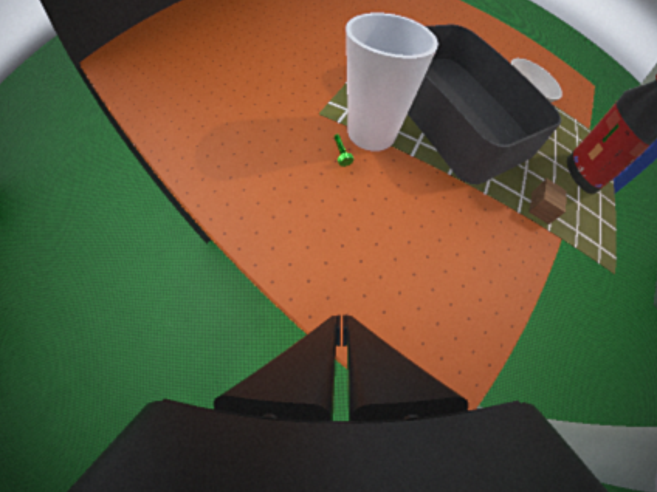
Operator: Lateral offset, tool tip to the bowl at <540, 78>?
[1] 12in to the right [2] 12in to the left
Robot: 1
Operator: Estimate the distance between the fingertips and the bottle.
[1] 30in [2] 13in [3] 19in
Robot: 2
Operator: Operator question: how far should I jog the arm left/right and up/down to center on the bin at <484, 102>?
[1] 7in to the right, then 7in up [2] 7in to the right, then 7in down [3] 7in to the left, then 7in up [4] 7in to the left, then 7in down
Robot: 1
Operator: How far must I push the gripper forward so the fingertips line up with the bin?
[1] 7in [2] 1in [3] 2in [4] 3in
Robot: 1
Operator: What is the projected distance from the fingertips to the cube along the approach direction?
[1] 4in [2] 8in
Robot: 1
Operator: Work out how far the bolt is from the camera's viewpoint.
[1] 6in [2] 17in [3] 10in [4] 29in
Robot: 3
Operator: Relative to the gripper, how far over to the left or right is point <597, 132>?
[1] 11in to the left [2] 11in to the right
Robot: 2
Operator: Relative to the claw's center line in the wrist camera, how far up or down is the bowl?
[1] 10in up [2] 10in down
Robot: 1
